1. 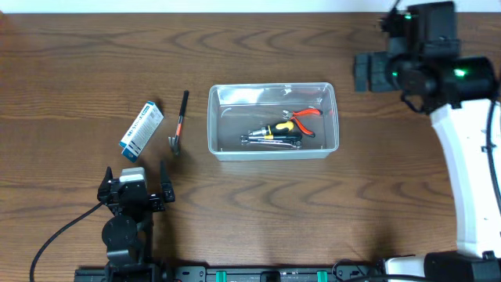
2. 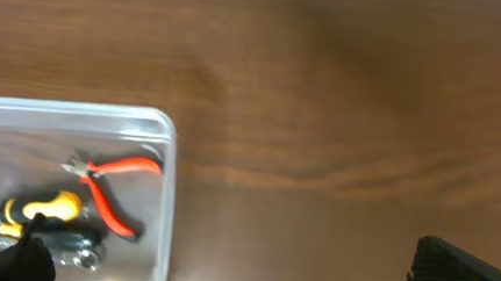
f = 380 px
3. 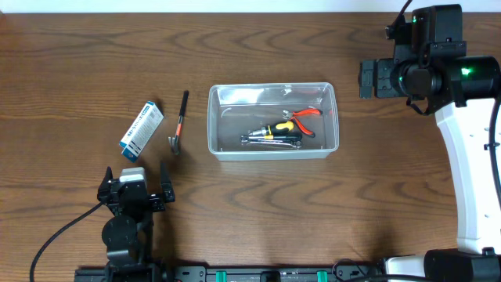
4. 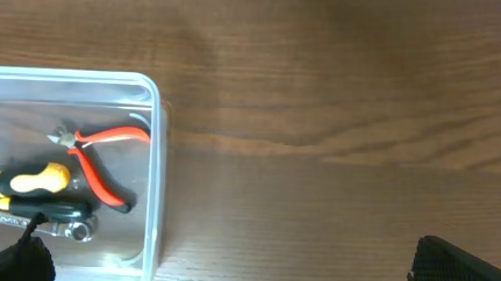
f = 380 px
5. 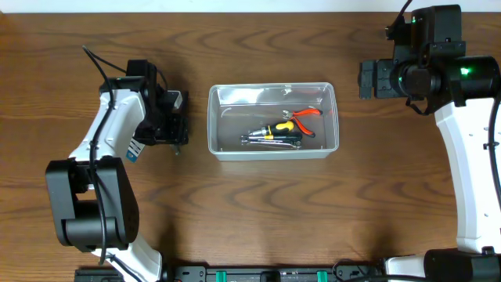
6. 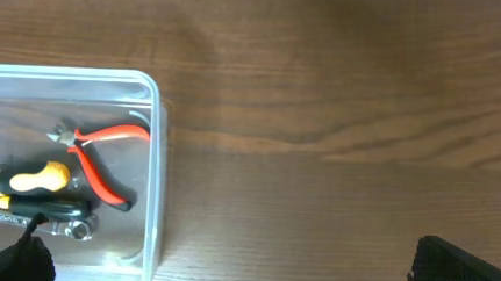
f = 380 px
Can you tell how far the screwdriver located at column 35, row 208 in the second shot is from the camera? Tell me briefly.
Maybe 0.345 metres.
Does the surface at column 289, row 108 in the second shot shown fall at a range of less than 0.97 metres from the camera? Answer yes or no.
Yes.
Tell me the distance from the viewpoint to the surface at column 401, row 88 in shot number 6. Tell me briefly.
Approximately 0.374 metres.
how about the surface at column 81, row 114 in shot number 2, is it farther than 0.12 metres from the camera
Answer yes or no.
Yes.
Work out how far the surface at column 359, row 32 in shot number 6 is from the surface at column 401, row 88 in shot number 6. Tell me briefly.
Around 0.069 metres, point to point.
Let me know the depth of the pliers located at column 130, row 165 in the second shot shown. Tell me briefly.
That's 0.371 metres.
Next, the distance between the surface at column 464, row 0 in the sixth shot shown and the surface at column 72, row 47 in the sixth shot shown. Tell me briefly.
It comes to 0.395 metres.
